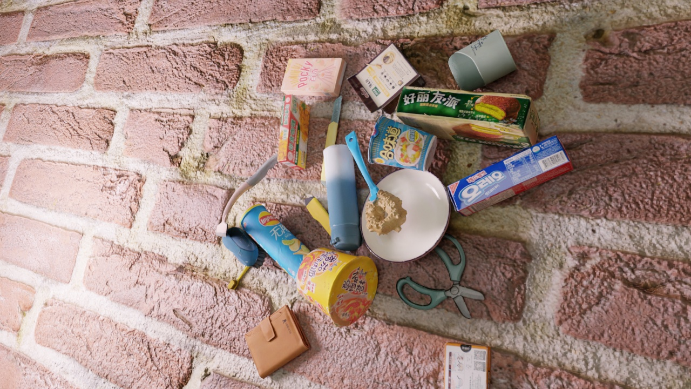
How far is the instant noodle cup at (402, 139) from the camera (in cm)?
93.9
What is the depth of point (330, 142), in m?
1.096
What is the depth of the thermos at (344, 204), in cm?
103.0
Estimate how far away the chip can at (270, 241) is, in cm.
106.9
